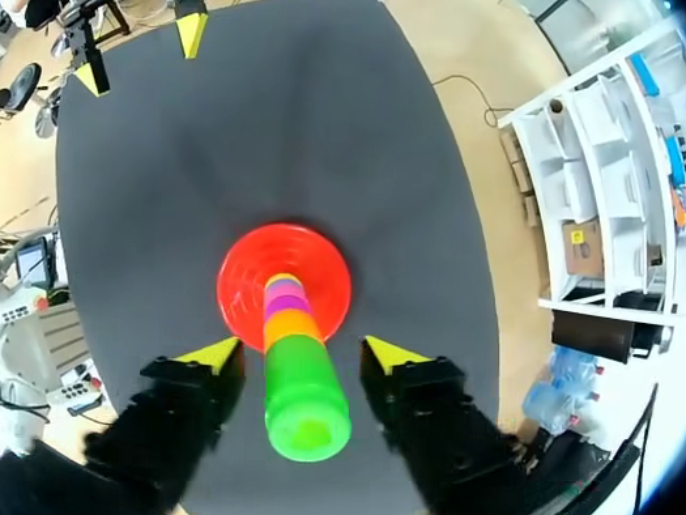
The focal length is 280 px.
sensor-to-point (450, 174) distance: 15.9 inches
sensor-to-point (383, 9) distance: 15.0 inches
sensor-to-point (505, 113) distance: 50.5 inches
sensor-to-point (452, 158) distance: 15.9 inches
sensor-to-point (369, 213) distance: 14.8 inches
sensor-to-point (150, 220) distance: 12.2 inches
